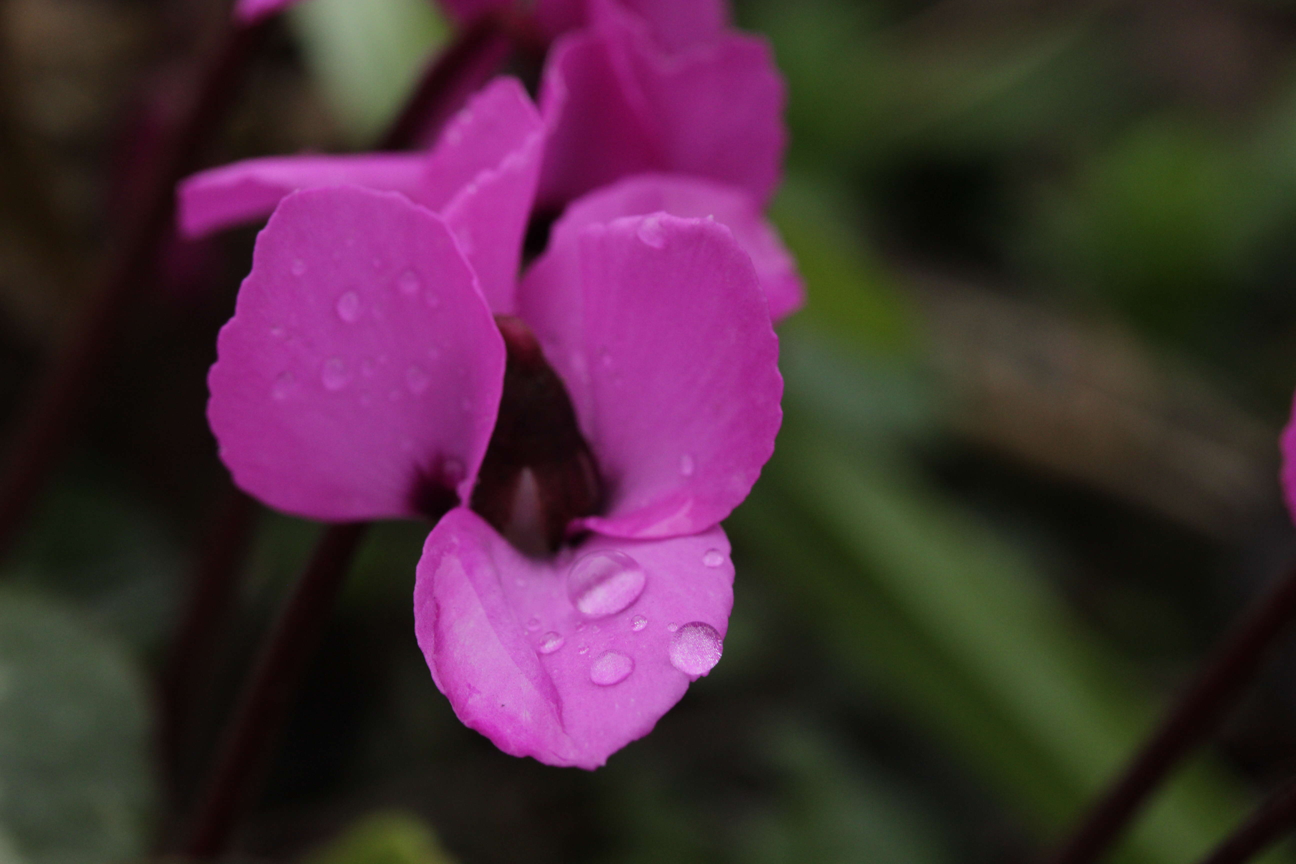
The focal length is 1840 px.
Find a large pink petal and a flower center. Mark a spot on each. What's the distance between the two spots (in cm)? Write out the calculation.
Large pink petal: at (355, 360), depth ≈ 6.0 cm
Flower center: at (535, 452), depth ≈ 6.3 cm
Difference in the image plane ≈ 0.6 cm
Depth difference = 6.3 - 6.0 = 0.3 cm
Straight-line distance = √(difference in the image plane² + depth difference²) = √(0.6² + 0.3²) = 0.7 cm
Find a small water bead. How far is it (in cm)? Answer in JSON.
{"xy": [605, 583], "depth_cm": 6.0}
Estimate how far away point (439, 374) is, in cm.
6.2
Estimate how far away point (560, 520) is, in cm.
6.4
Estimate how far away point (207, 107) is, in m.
0.09
